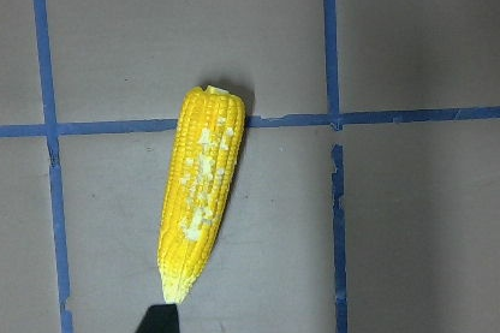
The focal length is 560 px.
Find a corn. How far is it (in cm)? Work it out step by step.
Location: (210, 124)
Edges: (166, 189), (225, 203)
Span in pixels = sqrt((225 - 166)^2 + (203 - 189)^2) = 61 px
Real span ≈ 4.7 cm
Depth = focal length * real span / span in pixels = 560 * 4.7 / 61 = 43.1 cm
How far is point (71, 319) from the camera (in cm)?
48.7
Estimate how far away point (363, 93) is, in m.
0.47
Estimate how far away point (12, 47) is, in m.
0.46
